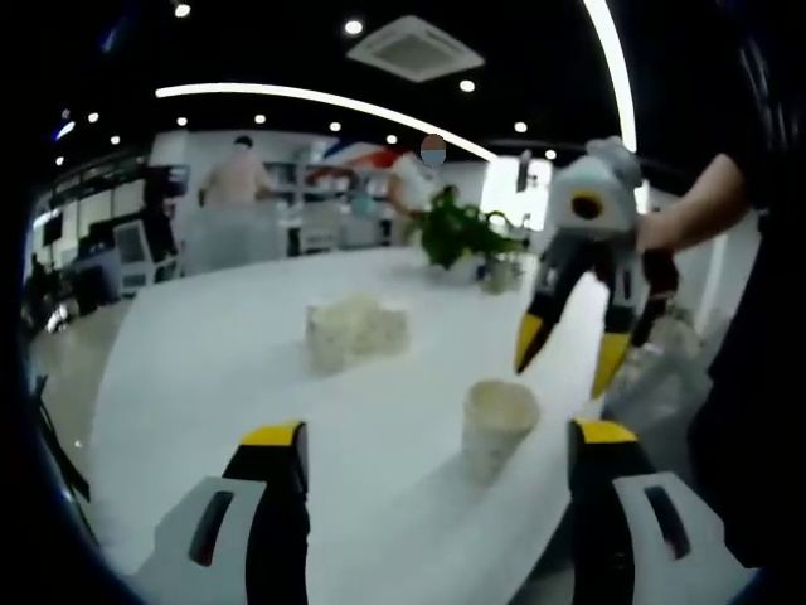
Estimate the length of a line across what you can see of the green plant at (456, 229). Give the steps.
Physical size: about 30.7 cm
Edge pixels: (420, 243), (502, 213)
Apparent size = sqrt((502 - 420)^2 + (243 - 213)^2) = 87 px
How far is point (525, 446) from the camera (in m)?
0.287
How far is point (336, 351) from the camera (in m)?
0.390
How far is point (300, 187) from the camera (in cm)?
420.9
